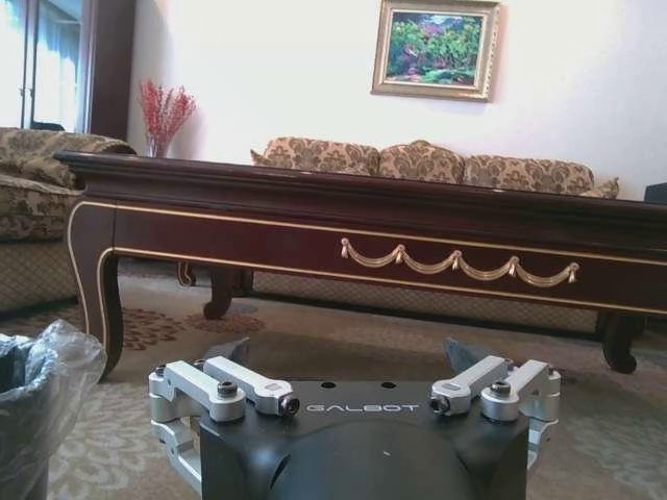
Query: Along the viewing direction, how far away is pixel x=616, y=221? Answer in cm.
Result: 74.1 cm
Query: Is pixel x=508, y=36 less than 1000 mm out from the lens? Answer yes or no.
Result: No
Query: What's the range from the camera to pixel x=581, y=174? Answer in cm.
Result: 241.0 cm
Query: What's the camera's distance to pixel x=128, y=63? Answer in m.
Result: 2.975 m
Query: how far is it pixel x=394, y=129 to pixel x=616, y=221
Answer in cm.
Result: 224.5 cm
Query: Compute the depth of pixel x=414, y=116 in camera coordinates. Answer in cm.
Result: 281.6 cm
